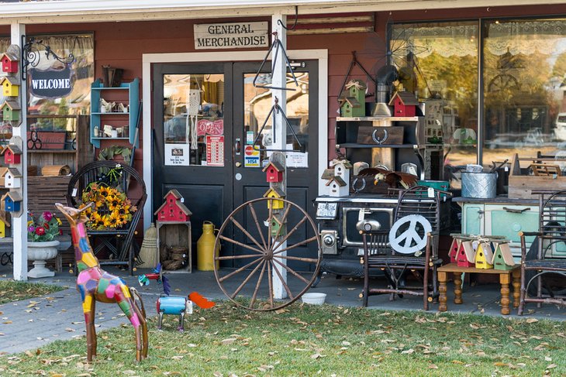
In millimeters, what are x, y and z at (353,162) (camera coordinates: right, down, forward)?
(734, -268, 9500)

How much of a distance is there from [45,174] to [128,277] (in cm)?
176

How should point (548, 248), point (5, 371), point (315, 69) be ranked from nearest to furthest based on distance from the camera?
point (5, 371)
point (548, 248)
point (315, 69)

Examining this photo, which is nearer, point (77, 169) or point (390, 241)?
point (390, 241)

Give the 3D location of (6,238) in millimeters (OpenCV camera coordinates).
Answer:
(-3005, 548, 9875)

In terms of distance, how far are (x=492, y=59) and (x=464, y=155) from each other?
1002 millimetres

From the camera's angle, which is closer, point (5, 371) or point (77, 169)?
point (5, 371)

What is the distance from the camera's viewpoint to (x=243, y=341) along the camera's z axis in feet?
21.7

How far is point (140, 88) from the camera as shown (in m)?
10.5

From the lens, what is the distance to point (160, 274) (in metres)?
7.03

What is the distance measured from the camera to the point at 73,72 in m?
10.6

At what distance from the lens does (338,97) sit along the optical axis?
376 inches

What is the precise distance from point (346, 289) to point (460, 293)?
128cm

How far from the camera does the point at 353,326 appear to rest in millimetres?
7184

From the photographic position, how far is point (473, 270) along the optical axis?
7.73 metres

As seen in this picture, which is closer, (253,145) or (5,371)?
(5,371)

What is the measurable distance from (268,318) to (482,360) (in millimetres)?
2050

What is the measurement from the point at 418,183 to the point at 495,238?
1265 mm

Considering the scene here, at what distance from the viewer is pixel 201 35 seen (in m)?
10.0

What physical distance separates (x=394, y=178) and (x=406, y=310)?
5.13 ft

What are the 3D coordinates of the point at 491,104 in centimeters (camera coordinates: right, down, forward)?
(210, -84, 912)

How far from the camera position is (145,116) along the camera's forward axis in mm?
10438

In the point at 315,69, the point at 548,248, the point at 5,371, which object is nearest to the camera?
the point at 5,371
